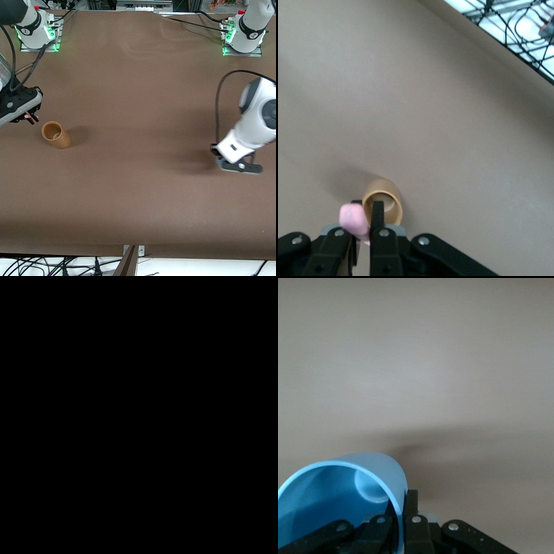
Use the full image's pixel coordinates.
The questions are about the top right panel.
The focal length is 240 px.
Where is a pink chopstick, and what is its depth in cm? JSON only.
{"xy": [353, 221], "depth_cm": 12.0}
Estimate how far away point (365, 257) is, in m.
0.560
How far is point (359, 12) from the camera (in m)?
0.572
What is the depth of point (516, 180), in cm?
56.1
